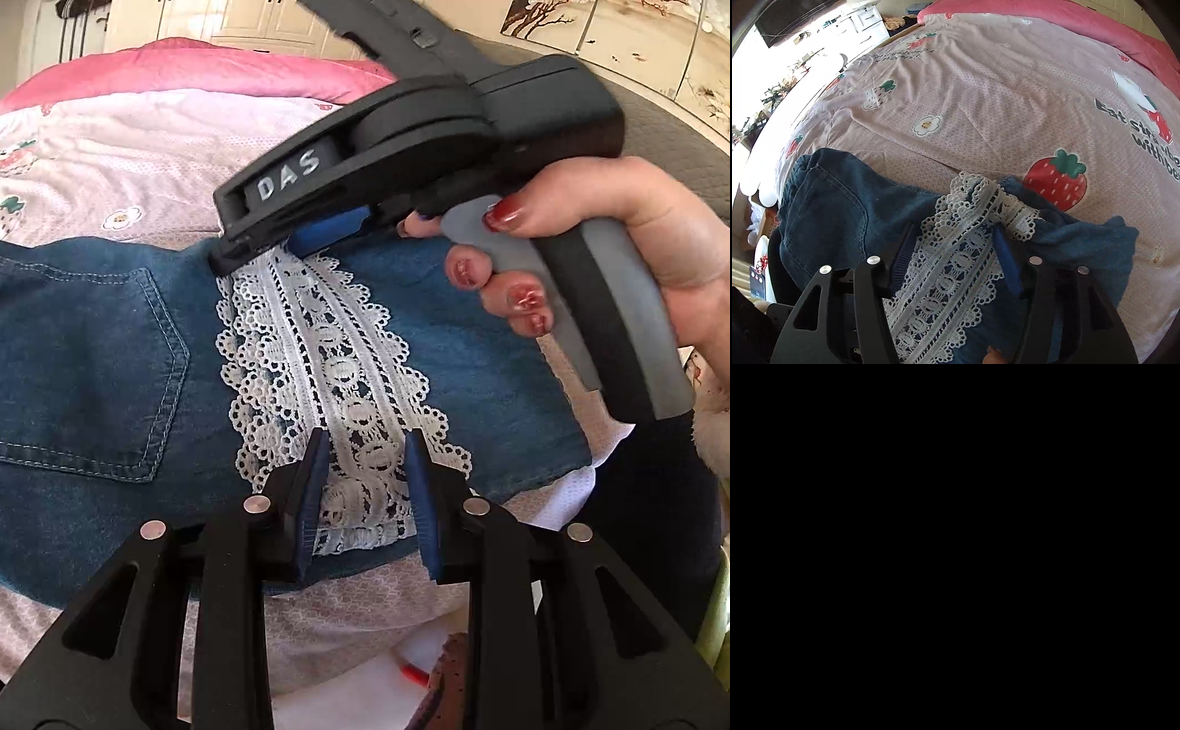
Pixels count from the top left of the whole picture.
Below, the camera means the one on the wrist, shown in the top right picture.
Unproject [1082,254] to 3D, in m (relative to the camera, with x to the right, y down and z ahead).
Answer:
(0.084, 0.046, 0.083)

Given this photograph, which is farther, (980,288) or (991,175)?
(991,175)

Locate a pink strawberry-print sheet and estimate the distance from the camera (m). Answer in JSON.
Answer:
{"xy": [983, 97], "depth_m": 0.190}

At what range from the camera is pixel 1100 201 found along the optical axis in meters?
0.11

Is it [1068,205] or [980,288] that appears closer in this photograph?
[980,288]

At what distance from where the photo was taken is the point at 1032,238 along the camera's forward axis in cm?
9.5

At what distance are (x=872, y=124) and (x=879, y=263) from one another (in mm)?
218

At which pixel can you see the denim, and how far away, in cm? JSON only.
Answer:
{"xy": [829, 212], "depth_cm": 13.4}

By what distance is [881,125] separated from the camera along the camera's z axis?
216mm

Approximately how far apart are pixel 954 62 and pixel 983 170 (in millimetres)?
217

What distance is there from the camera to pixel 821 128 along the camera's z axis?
0.27 metres

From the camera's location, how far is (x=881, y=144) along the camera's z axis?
0.20m

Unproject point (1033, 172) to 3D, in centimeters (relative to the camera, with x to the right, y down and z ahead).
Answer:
(7.0, -1.0, 13.9)

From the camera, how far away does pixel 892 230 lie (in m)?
0.11

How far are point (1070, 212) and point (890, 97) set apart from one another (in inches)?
11.17

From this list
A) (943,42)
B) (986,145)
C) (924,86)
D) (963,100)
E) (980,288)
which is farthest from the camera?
(943,42)

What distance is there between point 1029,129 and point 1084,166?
6.7cm

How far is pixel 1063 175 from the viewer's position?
0.428 feet

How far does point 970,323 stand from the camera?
8.5cm

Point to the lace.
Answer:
(956, 266)
